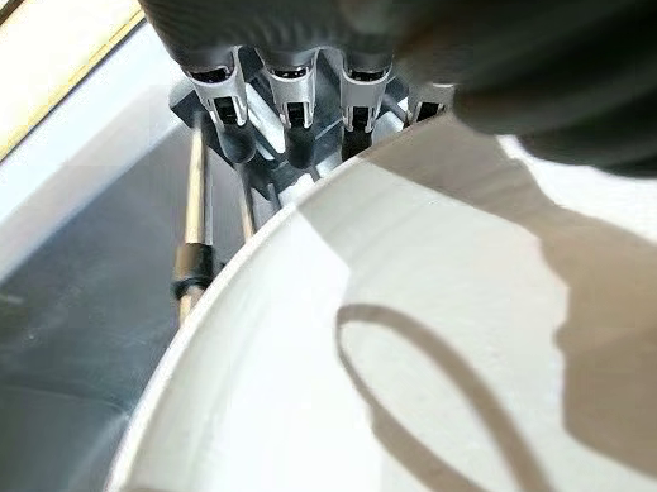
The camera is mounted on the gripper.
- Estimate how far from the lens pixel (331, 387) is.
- roughly 0.090 metres
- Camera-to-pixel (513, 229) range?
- roughly 0.108 metres
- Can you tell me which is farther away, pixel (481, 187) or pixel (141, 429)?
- pixel (481, 187)
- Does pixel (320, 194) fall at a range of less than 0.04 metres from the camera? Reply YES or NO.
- NO
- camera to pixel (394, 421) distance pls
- roughly 0.088 metres
